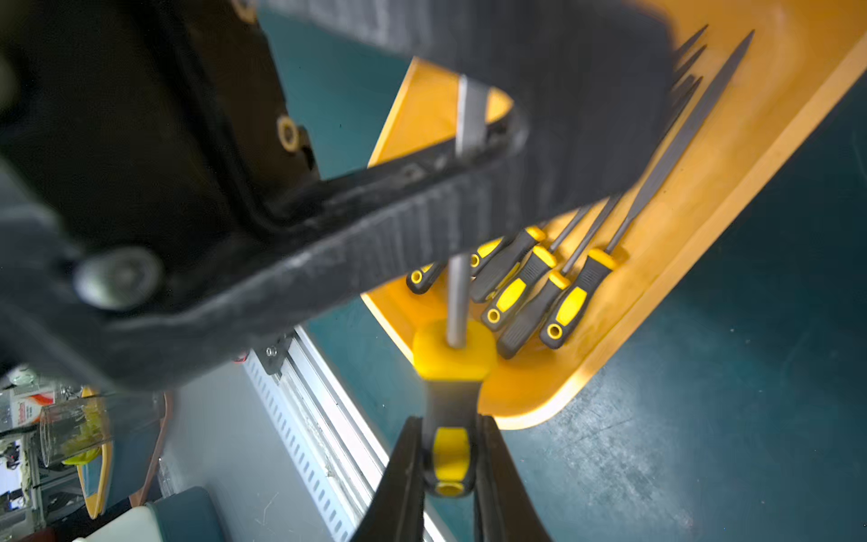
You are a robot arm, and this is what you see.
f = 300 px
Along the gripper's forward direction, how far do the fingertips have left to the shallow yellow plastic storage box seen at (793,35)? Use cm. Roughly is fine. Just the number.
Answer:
11
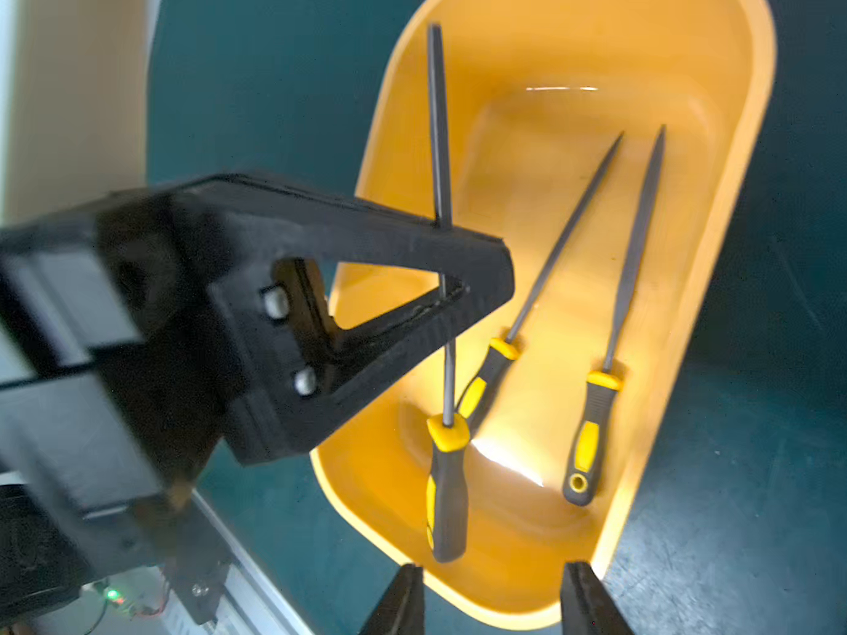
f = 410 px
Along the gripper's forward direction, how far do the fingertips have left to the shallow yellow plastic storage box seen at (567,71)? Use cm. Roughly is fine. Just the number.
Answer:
21
